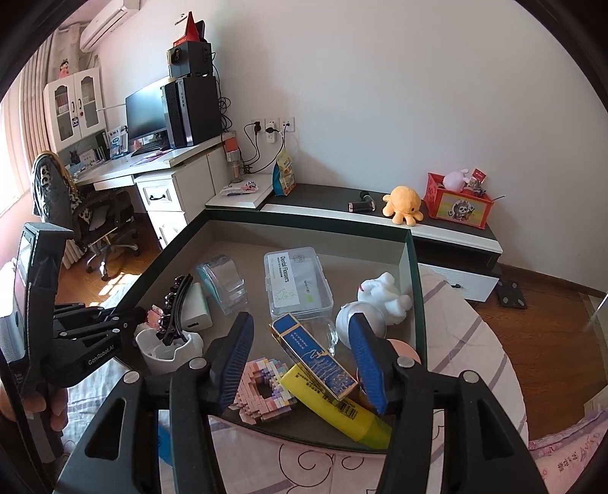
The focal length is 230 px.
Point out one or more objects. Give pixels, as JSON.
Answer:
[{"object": "pastel brick-built ring", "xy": [265, 391]}]

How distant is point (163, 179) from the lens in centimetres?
87.1

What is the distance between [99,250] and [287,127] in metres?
1.60

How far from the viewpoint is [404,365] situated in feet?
0.24

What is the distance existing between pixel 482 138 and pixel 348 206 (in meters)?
0.86

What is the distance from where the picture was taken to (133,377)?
0.06m

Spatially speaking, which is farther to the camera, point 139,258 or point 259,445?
point 139,258

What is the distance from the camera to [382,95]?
2.890 ft

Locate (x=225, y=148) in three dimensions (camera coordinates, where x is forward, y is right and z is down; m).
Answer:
(1.145, -0.409, -0.621)

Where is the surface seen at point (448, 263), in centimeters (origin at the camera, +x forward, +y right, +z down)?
(91.3, 67.6, 1.6)

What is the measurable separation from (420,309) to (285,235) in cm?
19.3

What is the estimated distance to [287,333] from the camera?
170 mm

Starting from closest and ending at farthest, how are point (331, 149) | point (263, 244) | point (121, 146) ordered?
point (263, 244)
point (331, 149)
point (121, 146)

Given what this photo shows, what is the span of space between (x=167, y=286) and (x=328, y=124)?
1134 mm

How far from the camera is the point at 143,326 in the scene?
19.4cm

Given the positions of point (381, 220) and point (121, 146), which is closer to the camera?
point (381, 220)

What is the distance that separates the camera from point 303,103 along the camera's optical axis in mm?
1019

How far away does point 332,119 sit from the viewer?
1039 mm
